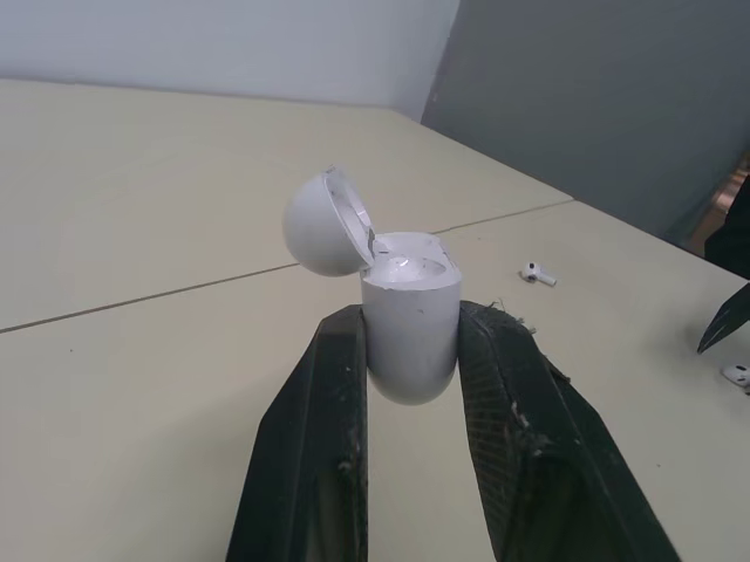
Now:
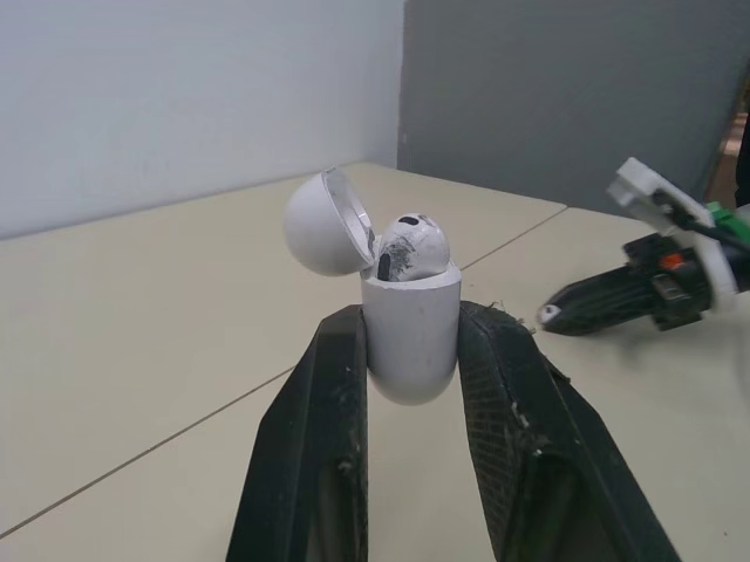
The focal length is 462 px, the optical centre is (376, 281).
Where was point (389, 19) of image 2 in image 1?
out of view
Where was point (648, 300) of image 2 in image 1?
moved
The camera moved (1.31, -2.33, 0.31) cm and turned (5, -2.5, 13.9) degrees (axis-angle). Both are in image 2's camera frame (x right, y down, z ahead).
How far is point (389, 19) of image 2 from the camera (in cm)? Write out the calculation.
Same point in image 1: out of view, so can't triangulate
Depth by eye ≈ 87.8 cm
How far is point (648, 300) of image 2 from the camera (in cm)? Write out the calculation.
Same point in image 1: it moved, so can't triangulate
Depth by eye ≈ 29.1 cm
